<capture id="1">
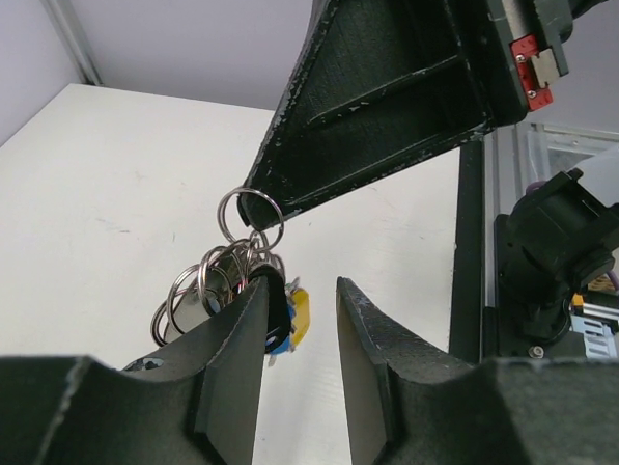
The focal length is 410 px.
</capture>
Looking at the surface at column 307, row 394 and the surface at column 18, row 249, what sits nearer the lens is the surface at column 307, row 394.
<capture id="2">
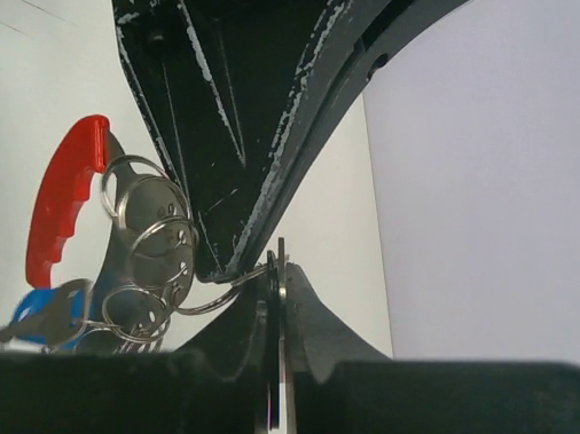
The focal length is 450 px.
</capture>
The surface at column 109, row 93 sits twenty-one inches from the camera.
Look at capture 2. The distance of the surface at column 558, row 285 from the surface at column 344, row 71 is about twenty-five inches.
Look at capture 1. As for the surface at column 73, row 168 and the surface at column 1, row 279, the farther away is the surface at column 73, row 168.
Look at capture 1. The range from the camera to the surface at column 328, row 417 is fifteen inches.
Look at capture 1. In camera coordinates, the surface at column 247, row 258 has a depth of six inches.
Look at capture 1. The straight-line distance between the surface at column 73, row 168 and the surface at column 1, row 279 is seven inches.
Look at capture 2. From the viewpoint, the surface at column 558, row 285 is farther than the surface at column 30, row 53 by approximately seven inches.
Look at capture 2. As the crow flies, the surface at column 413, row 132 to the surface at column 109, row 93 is twenty-three inches.
